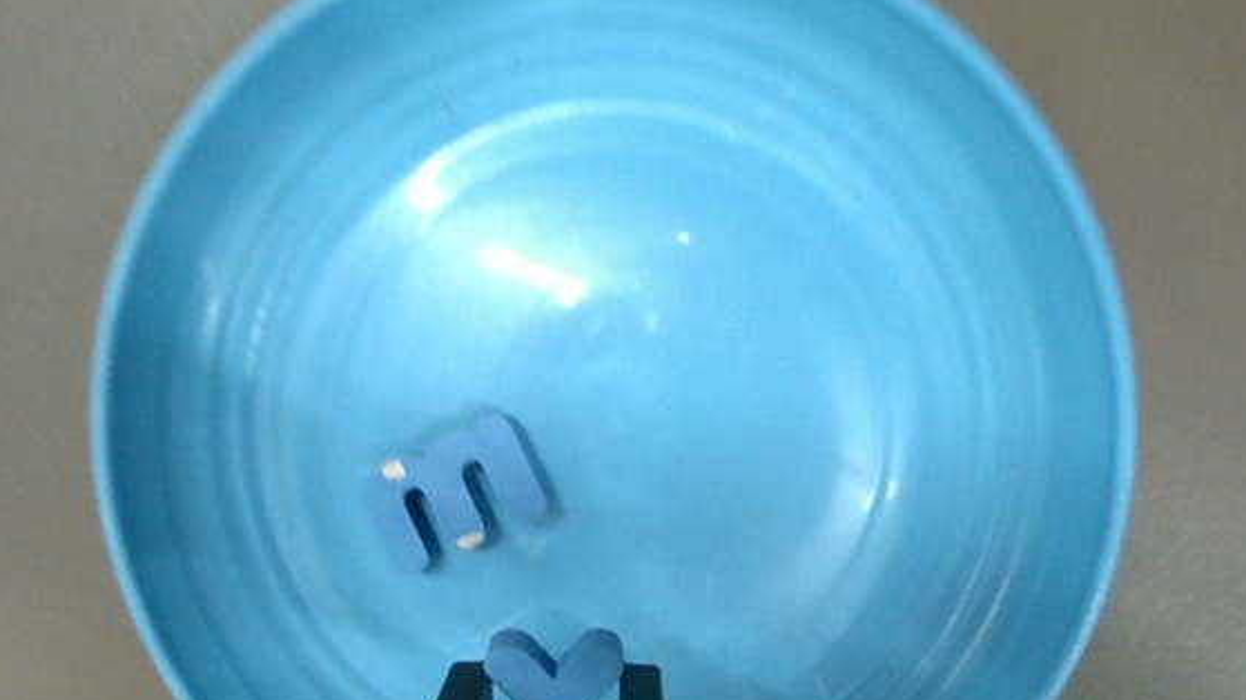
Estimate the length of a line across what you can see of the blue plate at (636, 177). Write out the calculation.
True size ≈ 19.4 cm
Edge pixels: (101, 333), (1132, 377)
Size in pixels = √((1132 - 101)² + (377 - 333)²) = 1032 px
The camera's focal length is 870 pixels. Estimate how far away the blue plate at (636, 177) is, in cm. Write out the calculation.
Distance = focal length × true size / size in pixels = 870 × 19.4 / 1032 = 16.4 cm
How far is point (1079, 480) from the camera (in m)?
0.163
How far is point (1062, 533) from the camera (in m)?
0.165
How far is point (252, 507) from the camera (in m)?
0.184
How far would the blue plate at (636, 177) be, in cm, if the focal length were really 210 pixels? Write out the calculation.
Distance = focal length × true size / size in pixels = 210 × 19.4 / 1032 = 3.9 cm
